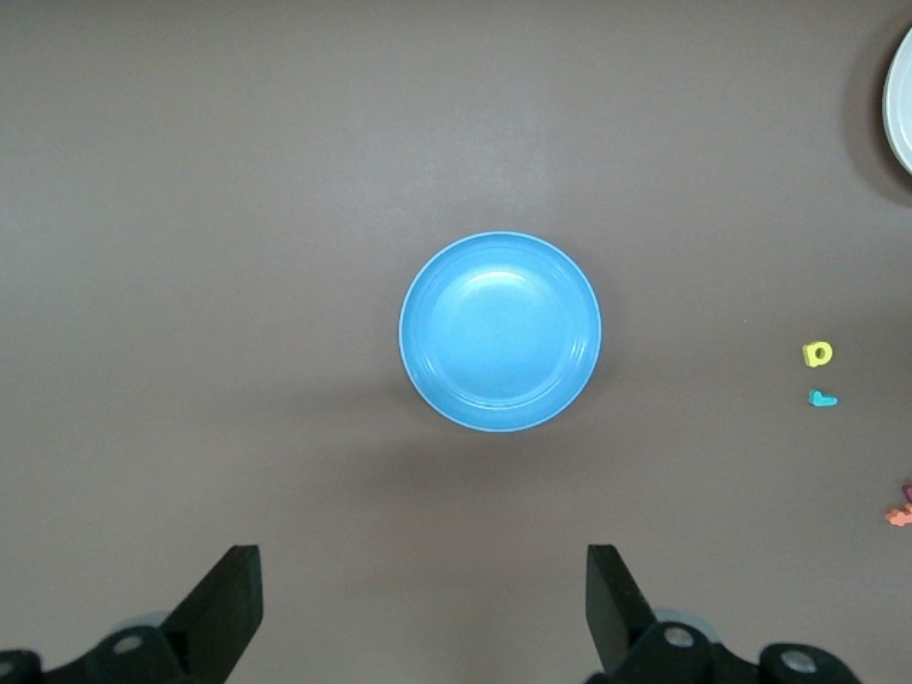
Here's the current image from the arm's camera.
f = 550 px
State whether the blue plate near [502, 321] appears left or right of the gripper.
right
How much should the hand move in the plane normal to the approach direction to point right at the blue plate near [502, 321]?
right: 52 mm; up: 54 mm
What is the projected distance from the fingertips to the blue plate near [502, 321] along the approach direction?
about 400 mm
